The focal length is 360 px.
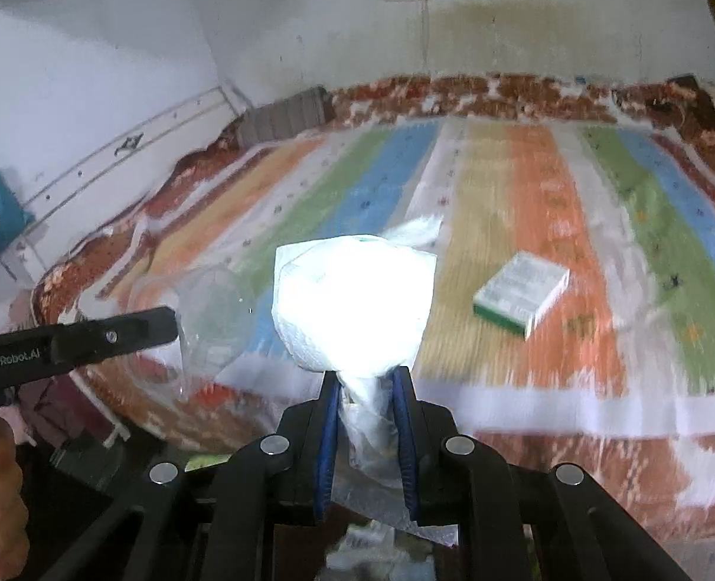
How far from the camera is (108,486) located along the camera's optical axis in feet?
2.410

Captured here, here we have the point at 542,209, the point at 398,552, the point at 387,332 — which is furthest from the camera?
the point at 542,209

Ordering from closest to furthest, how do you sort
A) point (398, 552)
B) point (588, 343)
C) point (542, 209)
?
point (588, 343)
point (398, 552)
point (542, 209)

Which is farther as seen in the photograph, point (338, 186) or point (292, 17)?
point (292, 17)

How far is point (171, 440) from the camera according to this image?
31.89 inches

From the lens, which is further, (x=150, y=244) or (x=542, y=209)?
(x=150, y=244)

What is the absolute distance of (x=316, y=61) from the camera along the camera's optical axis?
1.274 meters

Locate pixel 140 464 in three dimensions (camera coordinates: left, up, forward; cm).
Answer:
(64.5, -51.3, 84.3)

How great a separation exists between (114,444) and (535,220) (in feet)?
3.566

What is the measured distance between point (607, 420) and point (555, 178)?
1.561ft

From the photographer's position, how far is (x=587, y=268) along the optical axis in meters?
0.384

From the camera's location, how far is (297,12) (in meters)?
1.135

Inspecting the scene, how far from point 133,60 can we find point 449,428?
1.636 metres

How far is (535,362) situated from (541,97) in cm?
97.9

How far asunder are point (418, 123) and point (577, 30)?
0.689m

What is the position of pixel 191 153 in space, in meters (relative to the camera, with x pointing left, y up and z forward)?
(0.624, 0.511, 1.193)

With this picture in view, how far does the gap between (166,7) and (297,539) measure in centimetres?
189.2

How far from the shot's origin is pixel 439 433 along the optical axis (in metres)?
0.087

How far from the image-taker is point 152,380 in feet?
1.558

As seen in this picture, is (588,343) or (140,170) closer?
(588,343)

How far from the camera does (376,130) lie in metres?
0.994

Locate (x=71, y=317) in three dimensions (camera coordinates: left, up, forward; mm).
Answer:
(623, -60, 609)

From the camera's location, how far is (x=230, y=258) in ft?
1.978
